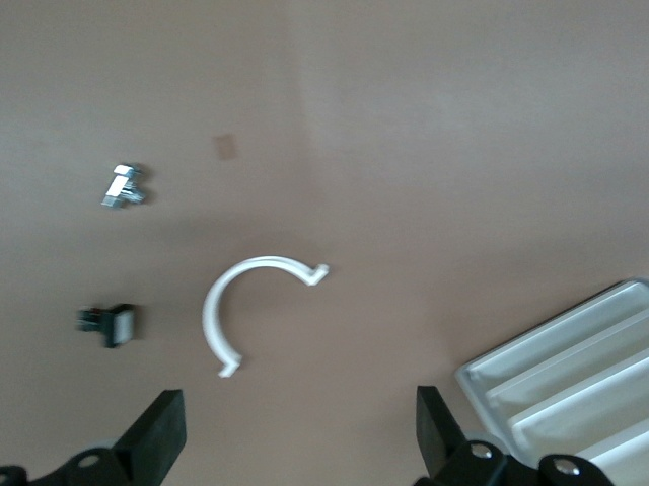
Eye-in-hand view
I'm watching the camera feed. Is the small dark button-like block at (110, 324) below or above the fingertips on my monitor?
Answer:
Above
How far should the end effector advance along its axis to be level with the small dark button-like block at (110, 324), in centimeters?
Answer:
~31.7 cm
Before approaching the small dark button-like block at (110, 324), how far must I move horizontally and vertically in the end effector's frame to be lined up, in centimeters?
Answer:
Left by 26.1 cm / down by 6.2 cm
